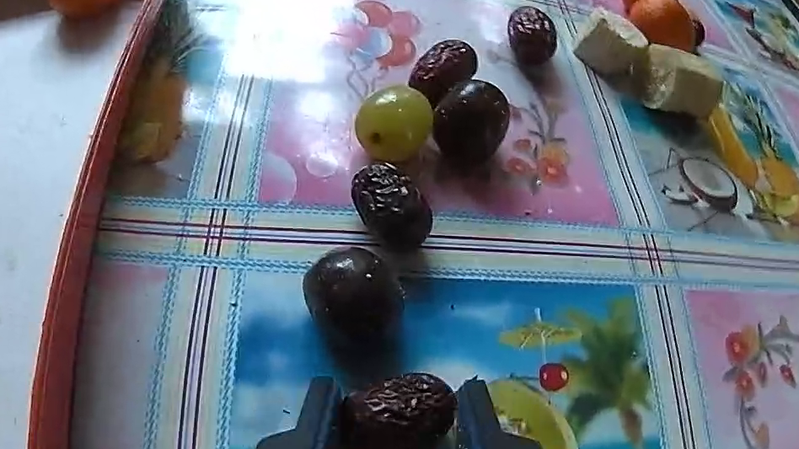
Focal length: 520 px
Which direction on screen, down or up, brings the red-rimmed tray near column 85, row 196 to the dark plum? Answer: down
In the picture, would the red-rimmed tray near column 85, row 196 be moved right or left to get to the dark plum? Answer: right
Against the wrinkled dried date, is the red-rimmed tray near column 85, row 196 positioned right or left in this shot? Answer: left
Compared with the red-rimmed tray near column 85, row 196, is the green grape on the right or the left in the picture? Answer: right
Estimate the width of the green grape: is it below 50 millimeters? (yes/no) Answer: yes
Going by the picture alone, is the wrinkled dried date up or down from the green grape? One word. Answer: down
